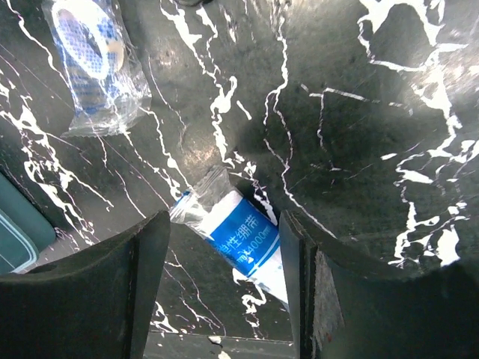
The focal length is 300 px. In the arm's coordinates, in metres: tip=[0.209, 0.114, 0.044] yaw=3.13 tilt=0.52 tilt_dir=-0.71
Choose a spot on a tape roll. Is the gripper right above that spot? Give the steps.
Tape roll: at (75, 16)
Going straight down, the gripper lands at: (238, 195)
Error right in the image ≈ -0.087 m
Error up in the image ≈ 0.085 m
Image right, in the arm's axes = (cos(yaw), sin(yaw)) = (cos(3.13), sin(3.13)) = (-1.000, 0.012)
Image up, in the arm's axes = (-sin(yaw), cos(yaw)) = (-0.012, -1.000)
Move = error right × image right + error up × image up = -0.087 × (-1.000, 0.012) + 0.085 × (-0.012, -1.000) = (0.086, -0.086) m
Target = tip + move = (0.209, 0.114) + (0.086, -0.086) = (0.295, 0.028) m
Distance to move = √(0.086² + (-0.086)²) = 0.122 m
Lined up (within 0.02 m)? 0.122 ≥ 0.02, so no
